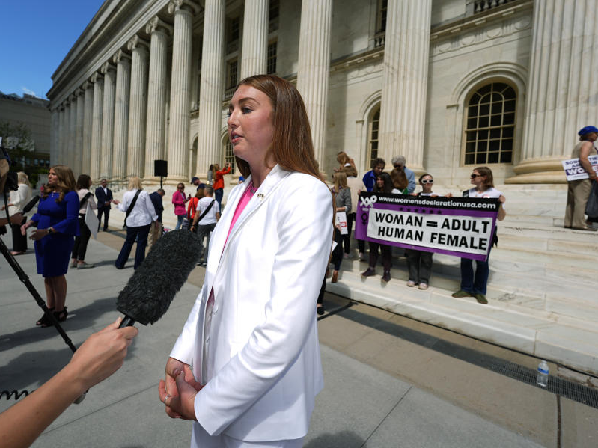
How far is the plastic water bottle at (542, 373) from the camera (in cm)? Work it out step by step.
Endpoints: (544, 360), (541, 387)
Physical size ≈ 26.2 cm
Size in the image = √((544 - 541)² + (387 - 360)²) = 27 px
Focal length ≈ 310 px
Depth = focal length × physical size / size in the image = 310 × 26.2 / 27 = 300.8 cm
